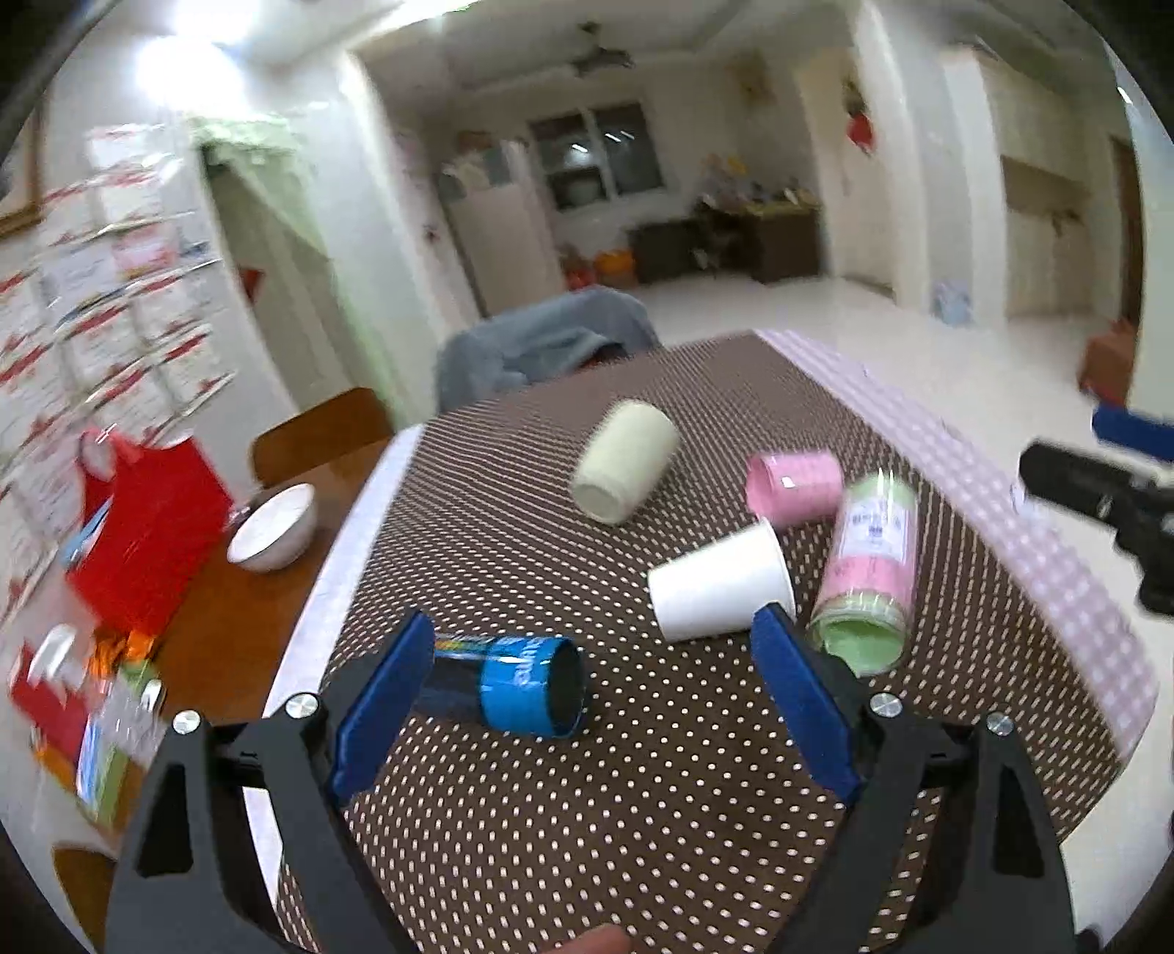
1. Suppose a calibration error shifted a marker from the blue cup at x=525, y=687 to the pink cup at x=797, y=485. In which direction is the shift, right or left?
right
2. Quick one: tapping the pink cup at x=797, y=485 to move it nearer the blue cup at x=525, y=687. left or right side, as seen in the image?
right
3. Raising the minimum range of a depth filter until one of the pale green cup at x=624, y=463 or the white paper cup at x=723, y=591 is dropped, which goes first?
the white paper cup
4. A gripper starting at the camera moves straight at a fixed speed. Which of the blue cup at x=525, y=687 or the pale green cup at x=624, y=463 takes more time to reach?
the pale green cup
